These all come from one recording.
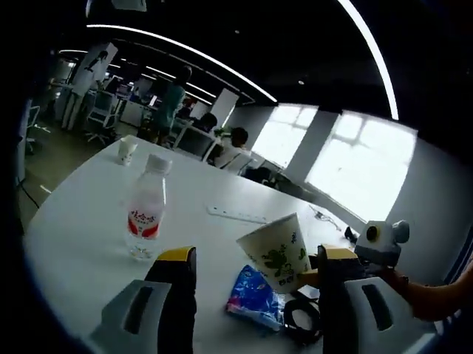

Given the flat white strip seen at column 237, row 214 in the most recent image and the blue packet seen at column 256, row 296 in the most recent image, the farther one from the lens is the flat white strip.
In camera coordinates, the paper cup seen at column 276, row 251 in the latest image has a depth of 137mm.
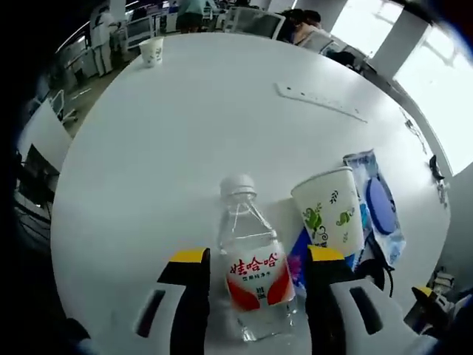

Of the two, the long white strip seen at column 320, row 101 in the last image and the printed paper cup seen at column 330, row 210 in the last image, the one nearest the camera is the printed paper cup.
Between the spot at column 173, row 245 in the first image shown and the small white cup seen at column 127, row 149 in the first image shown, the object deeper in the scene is the small white cup seen at column 127, row 149 in the first image shown.
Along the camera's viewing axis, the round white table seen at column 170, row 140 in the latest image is 187mm out.
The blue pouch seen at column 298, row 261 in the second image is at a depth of 146mm.
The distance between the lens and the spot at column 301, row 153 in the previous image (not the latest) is 3223mm.
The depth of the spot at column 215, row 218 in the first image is 449mm.
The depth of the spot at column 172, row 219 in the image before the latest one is 334mm.
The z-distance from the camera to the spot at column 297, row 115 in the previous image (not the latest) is 3699mm.
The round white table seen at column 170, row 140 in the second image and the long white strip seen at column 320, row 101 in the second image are 326mm apart.
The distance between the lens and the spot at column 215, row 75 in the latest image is 273mm.
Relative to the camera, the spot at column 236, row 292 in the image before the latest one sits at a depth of 224mm.
